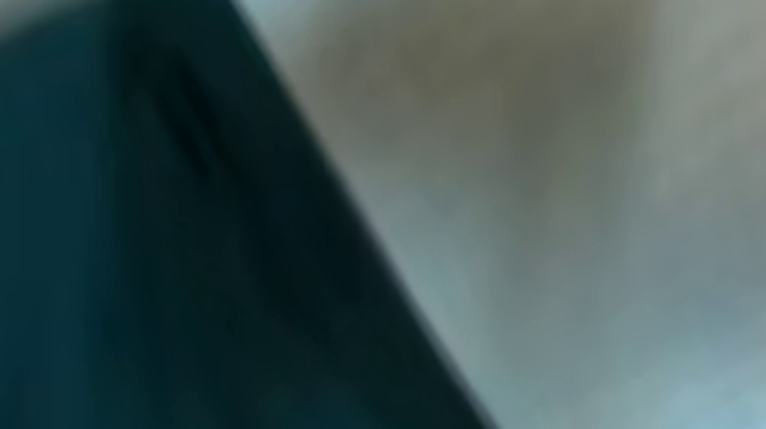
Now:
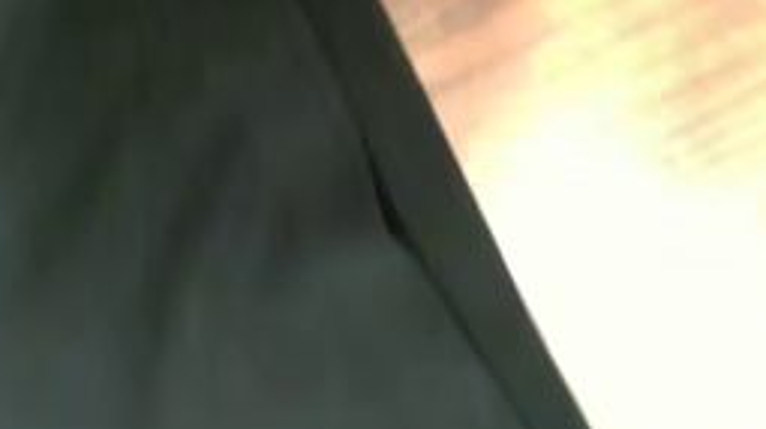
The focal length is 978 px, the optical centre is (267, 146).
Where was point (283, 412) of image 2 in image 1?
out of view
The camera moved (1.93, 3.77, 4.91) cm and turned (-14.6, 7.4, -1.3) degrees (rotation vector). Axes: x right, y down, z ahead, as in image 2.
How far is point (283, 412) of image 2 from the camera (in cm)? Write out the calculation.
In image 1: out of view, so can't triangulate
Depth by eye ≈ 24.3 cm
